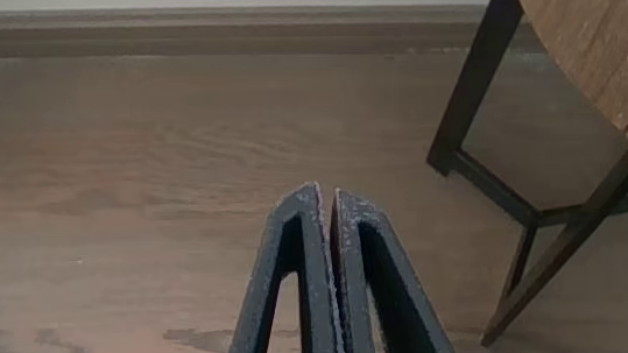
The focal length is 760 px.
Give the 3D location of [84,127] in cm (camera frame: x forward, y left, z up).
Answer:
(91.8, 28.1, 5.9)

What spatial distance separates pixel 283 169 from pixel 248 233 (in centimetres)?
9.2

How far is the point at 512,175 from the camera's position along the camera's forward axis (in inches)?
36.78

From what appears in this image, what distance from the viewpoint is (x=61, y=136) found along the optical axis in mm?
910

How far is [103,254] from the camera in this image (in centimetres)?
84.3

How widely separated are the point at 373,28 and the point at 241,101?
18.5cm

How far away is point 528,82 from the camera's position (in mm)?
994

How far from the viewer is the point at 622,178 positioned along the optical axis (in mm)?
517

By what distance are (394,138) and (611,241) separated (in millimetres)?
278

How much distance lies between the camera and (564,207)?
86.9 cm

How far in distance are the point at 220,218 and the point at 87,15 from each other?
29.5 cm

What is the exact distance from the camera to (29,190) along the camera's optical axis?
0.872 metres

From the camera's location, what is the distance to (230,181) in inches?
35.46

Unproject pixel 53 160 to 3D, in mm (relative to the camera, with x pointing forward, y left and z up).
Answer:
(893, 312, 19)

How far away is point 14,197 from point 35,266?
0.093 meters

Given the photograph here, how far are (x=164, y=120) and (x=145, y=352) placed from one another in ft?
0.956

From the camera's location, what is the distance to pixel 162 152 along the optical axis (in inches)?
35.89

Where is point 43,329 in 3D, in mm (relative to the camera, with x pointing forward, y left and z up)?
(794, 293, -164)
